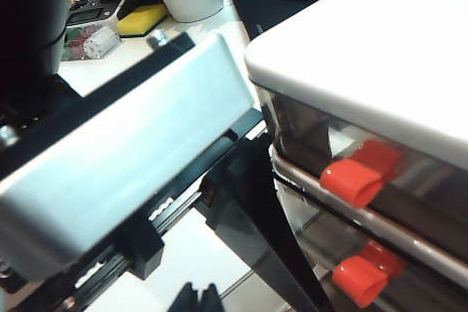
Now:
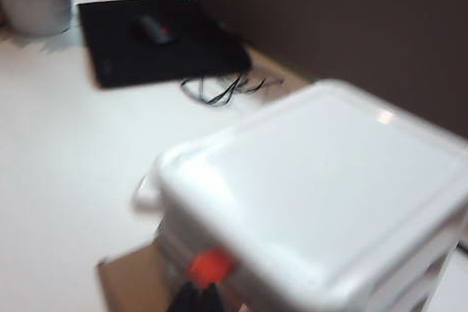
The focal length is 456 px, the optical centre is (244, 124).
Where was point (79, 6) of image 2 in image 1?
out of view
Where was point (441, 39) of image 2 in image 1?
out of view
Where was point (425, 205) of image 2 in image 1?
out of view
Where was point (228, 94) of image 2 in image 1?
hidden
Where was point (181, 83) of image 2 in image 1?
hidden
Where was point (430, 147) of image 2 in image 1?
out of view
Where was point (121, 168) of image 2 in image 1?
hidden
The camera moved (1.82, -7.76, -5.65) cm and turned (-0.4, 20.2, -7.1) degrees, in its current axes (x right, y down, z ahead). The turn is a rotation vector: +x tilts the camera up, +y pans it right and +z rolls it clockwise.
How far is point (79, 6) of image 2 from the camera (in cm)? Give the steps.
Match in image 1: out of view, so can't triangulate
Depth ~ 98.4 cm
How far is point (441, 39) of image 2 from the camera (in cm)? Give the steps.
Match in image 1: out of view, so can't triangulate
Depth ~ 57.7 cm
